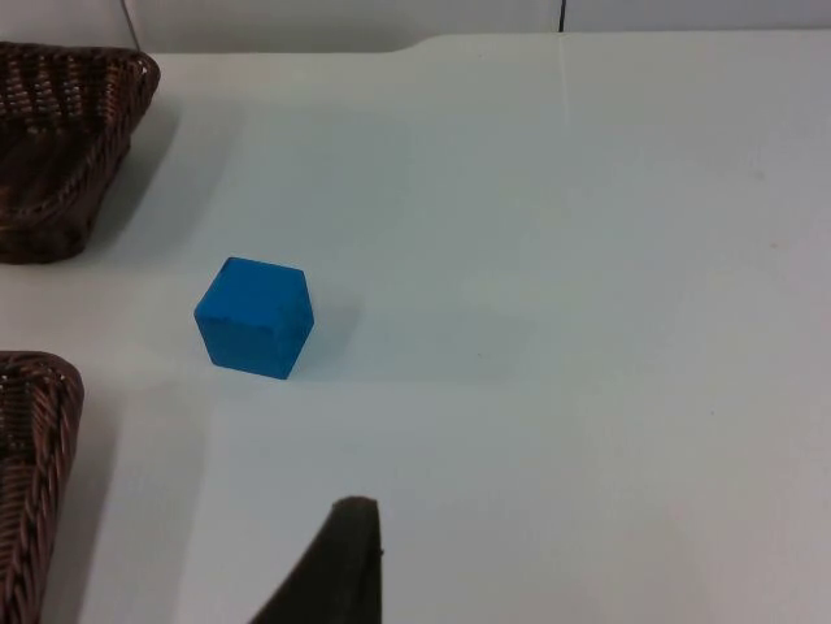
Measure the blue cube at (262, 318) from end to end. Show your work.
Physical size ≈ 7.2 cm
Edges: (198, 305), (311, 328)
Size in pixels = √((311 - 198)² + (328 - 305)²) = 115 px
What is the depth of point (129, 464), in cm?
44.6
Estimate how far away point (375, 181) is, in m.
0.597
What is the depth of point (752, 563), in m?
0.394
